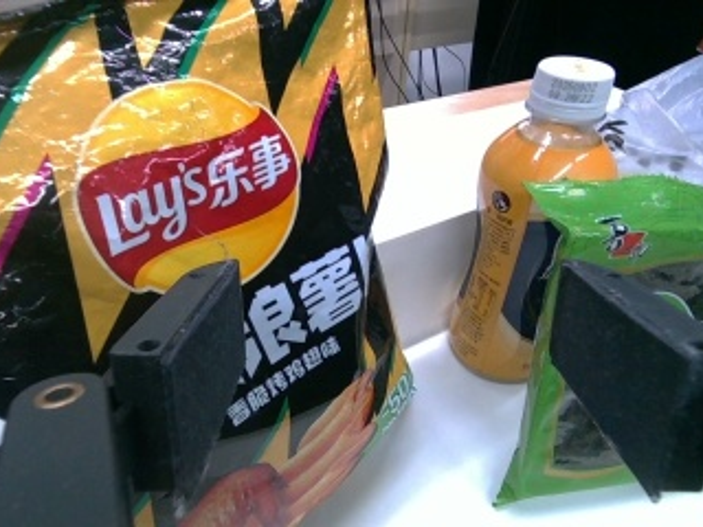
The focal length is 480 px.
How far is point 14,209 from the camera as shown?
4.06 inches

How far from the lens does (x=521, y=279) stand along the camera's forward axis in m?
0.229

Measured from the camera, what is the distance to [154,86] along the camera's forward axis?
12.0 cm

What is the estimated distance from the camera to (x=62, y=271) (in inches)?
4.28

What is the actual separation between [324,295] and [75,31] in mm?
96

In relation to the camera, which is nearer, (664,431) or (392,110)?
(664,431)

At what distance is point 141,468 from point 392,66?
1.771 metres

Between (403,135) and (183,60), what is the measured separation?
1.363 ft

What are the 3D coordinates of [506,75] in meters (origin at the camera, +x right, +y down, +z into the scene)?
(0.493, -0.599, 1.514)

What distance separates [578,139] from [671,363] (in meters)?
0.153

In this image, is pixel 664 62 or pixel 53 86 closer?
pixel 53 86

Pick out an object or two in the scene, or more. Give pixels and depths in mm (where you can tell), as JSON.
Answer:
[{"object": "yellow-black chips bag", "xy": [157, 187], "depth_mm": 119}, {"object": "orange juice bottle", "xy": [530, 198]}, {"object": "green snack packet", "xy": [675, 253], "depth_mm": 175}]

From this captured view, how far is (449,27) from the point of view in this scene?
5.485 ft

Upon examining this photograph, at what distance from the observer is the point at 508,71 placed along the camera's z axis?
1.502 m

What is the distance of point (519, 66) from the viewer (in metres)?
1.496

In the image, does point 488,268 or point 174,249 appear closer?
point 174,249

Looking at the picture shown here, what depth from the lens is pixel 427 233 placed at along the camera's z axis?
9.91 inches

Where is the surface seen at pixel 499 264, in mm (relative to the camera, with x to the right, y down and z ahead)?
(72, 1, 232)
